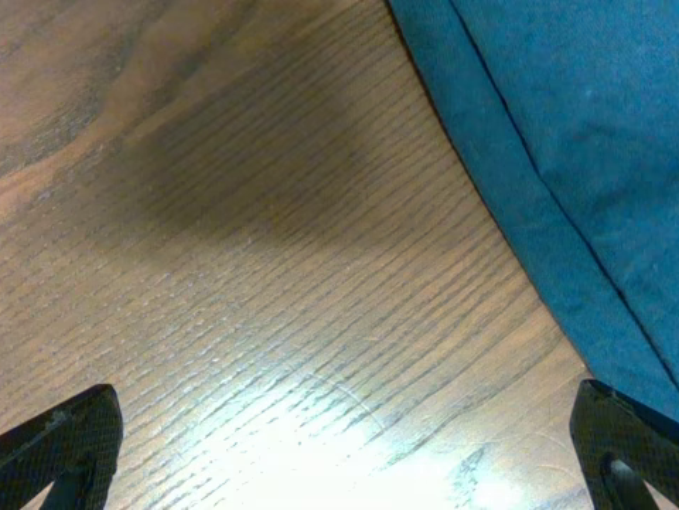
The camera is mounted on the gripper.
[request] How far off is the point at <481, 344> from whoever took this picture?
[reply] 18.9 centimetres.
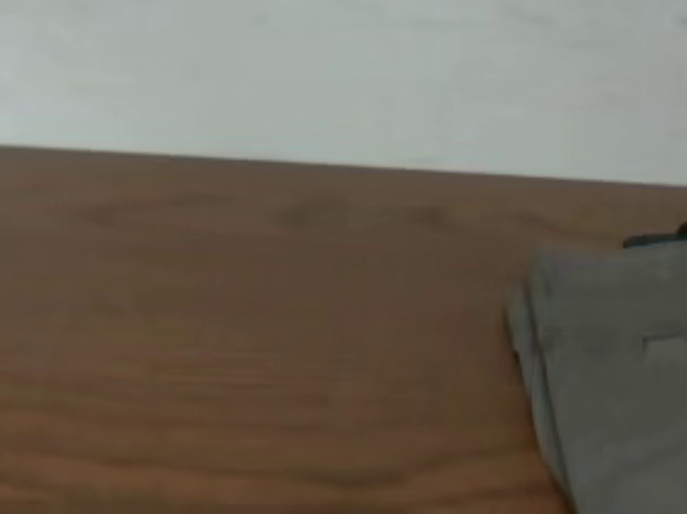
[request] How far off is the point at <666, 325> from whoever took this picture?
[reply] 36.4 centimetres.
